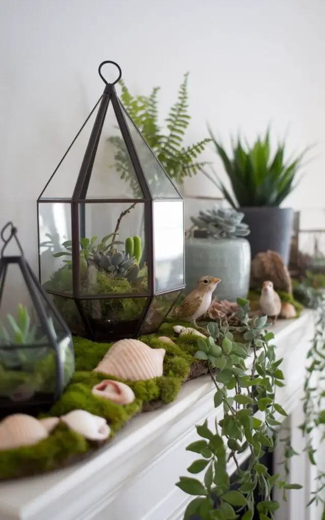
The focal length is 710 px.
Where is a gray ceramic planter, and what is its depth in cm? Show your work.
Location: (219, 264)
Opposite edges: (185, 250), (249, 278)
Size in pixels = √((249 - 185)² + (278 - 250)²) = 70 px
True size ≈ 10.9 cm
Distance = focal length · true size / size in pixels = 710 · 10.9 / 70 = 110.6 cm
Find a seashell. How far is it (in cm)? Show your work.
Location: (132, 361)
Opposite edges: (101, 361), (163, 361)
Size in pixels = 163 - 101 = 62 px
True size ≈ 6.9 cm
Distance = focal length · true size / size in pixels = 710 · 6.9 / 62 = 79.0 cm
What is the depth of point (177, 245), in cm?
92.5
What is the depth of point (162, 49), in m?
1.249
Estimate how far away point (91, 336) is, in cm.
89.2
